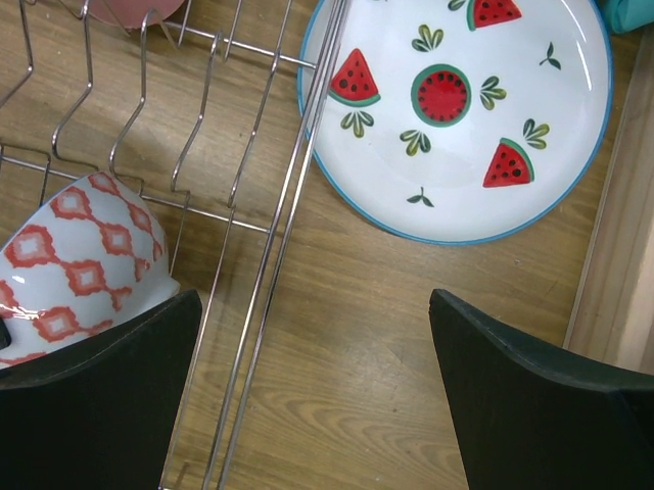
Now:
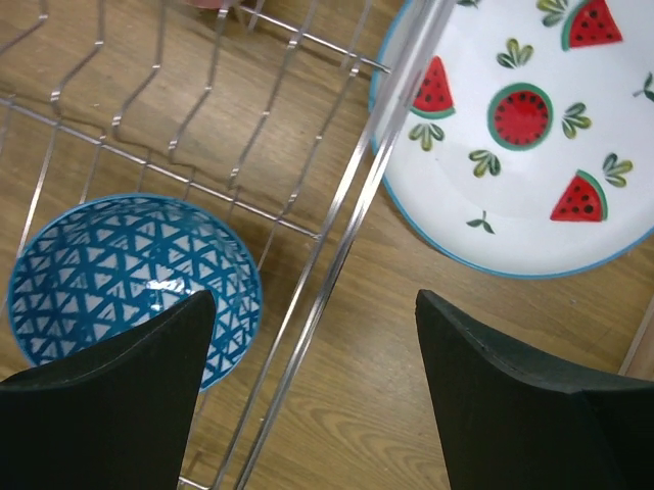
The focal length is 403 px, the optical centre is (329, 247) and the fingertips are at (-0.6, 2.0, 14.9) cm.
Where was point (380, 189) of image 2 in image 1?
[321, 179]
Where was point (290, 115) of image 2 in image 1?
[227, 120]
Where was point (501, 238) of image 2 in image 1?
[440, 210]
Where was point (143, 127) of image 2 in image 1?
[86, 148]
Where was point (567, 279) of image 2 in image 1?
[508, 240]
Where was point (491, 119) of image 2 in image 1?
[415, 101]
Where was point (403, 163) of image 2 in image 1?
[339, 152]
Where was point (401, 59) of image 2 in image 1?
[321, 54]
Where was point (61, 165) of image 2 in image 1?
[6, 195]
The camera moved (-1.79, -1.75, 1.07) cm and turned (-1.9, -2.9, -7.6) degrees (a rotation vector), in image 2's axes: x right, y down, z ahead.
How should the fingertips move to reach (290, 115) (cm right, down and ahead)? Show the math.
Match in image 1: (227, 120)
Lens distortion: small
With the camera's turn undone = (227, 120) rotated by (1.9, 2.9, 7.6) degrees = (266, 95)
Disparity in x = 266 − 290 = -24 px
Pixels from centre = 266 − 329 = -63 px
Depth = (focal length × move right − pixels from centre × move ahead) ÷ disparity = (403 × (-1.79) − (-63) × 1.07) ÷ (-24) = (-721.37 − (-67.41)) ÷ (-24) = -653.96 ÷ (-24) = 27.2 cm
Right of the camera = (x − centre x) × depth ÷ focal length = (290 − 329) × 27.2 ÷ 403 = -2.6 cm
Down from the camera = (y − centre y) × depth ÷ focal length = (115 − 247) × 27.2 ÷ 403 = -8.9 cm
From the fingertips = (right, down, depth) − fingertips = (-2.6, -8.9, 27.2) − (-0.6, 2.0, 14.9) = (-2.0, -10.9, 12.3) cm
If I closed now, would that point be between the fingertips? no
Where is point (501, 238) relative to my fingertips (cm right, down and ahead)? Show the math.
Match in image 1: (440, 210)
Lens distortion: small
With the camera's turn undone = (440, 210) rotated by (1.9, 2.9, 7.6) degrees = (468, 213)
Disparity in x = 468 − 501 = -33 px
Pixels from centre = 468 − 329 = 139 px
Depth = (focal length × move right − pixels from centre × move ahead) ÷ disparity = (403 × (-1.79) − 139 × 1.07) ÷ (-33) = (-721.37 − 148.73) ÷ (-33) = -870.1 ÷ (-33) = 26.4 cm
Right of the camera = (x − centre x) × depth ÷ focal length = (501 − 329) × 26.4 ÷ 403 = 11.3 cm
Down from the camera = (y − centre y) × depth ÷ focal length = (238 − 247) × 26.4 ÷ 403 = -0.6 cm
From the fingertips = (right, down, depth) − fingertips = (11.3, -0.6, 26.4) − (-0.6, 2.0, 14.9) = (11.9, -2.6, 11.5) cm
If I closed now, would that point be between the fingertips? no
